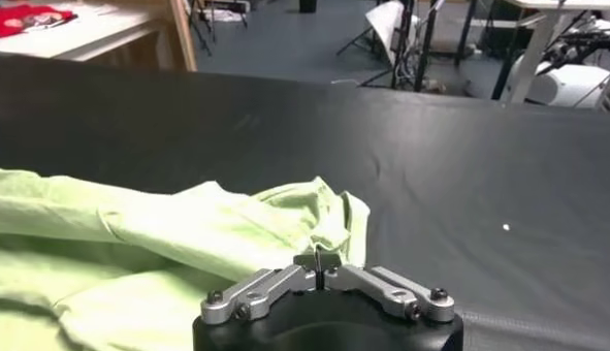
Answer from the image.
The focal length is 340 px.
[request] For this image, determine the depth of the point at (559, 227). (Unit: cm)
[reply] About 31.2 cm
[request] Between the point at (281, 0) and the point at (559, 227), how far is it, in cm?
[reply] About 598.5 cm
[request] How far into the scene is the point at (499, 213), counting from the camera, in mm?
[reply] About 326 mm
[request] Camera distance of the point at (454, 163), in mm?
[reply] About 392 mm
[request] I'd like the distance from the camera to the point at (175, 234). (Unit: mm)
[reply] About 246 mm
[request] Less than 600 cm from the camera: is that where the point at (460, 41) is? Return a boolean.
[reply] True
